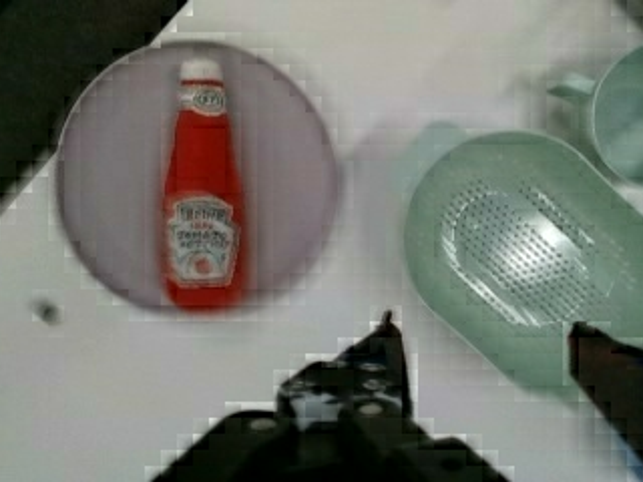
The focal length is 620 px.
From the viewpoint of this photo, the strainer at (539, 250) is 0.51 m away.
The range from the camera to the spot at pixel (475, 229) is 0.52 m.
The image puts the spot at pixel (252, 440) at a depth of 0.10 m.
The spot at pixel (278, 436) appears at a camera distance of 0.10 m.
Along the camera's viewing axis, the spot at pixel (485, 312) is 0.52 m out.
By my estimate, the spot at pixel (453, 462) is 0.08 m from the camera.
The spot at pixel (493, 189) appears at a camera distance of 0.52 m.
